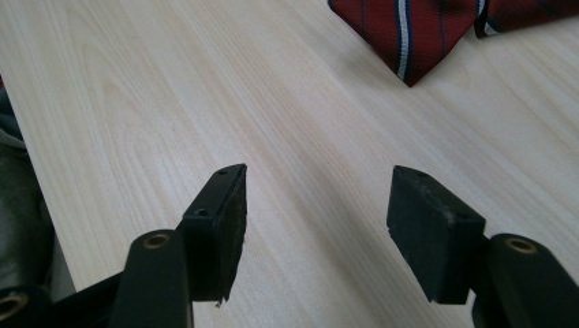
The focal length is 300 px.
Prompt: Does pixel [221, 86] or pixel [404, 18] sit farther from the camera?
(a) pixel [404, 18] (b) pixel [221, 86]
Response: (b)

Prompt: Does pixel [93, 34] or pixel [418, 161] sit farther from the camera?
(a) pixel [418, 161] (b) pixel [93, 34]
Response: (b)

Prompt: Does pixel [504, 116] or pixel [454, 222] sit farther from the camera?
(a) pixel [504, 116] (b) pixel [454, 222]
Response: (a)

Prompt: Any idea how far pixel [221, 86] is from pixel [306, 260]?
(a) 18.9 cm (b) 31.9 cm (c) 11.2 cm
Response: (c)

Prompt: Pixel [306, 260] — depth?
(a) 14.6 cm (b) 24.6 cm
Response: (a)

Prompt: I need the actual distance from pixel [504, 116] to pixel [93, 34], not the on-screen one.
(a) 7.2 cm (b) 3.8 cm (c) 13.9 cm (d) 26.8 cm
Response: (d)

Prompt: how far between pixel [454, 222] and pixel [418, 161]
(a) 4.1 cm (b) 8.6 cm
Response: (b)

